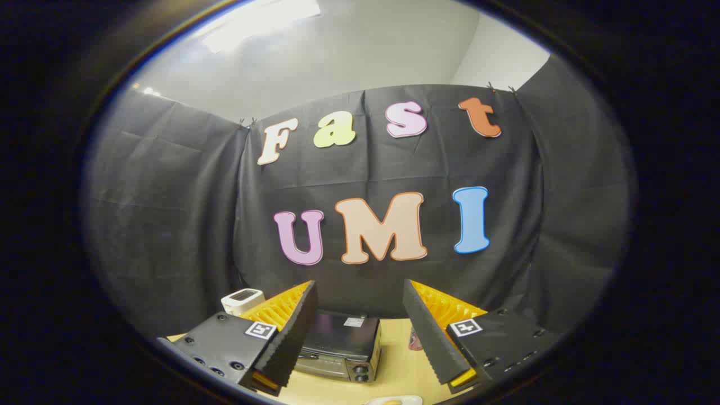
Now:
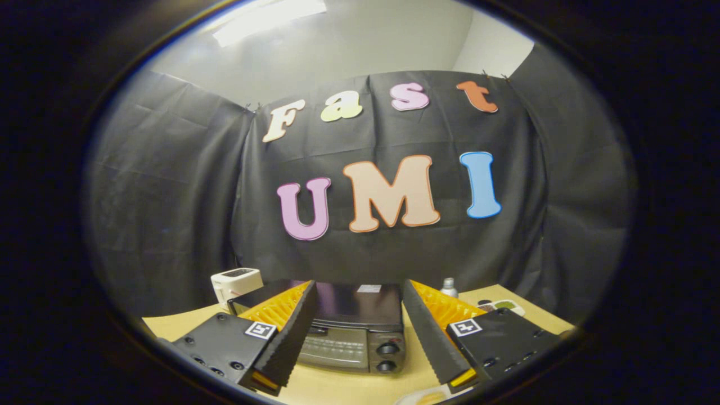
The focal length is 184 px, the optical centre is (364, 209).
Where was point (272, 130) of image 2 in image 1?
[266, 152]
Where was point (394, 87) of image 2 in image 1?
[390, 107]
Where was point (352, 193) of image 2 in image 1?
[344, 229]
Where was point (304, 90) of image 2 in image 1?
[298, 105]
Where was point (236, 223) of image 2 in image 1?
[238, 244]
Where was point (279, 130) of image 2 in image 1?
[273, 152]
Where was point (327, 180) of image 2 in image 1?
[320, 213]
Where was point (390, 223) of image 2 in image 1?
[379, 257]
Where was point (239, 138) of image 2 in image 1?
[235, 158]
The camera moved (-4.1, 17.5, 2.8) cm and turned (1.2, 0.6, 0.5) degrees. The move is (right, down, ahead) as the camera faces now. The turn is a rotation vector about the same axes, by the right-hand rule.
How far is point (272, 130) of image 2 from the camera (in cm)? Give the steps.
Same point in image 1: (266, 152)
Lens distortion: too large to triangulate
Estimated depth ≈ 90.4 cm
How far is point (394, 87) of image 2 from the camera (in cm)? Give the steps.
Same point in image 1: (390, 107)
Lens distortion: too large to triangulate
Estimated depth ≈ 74.5 cm
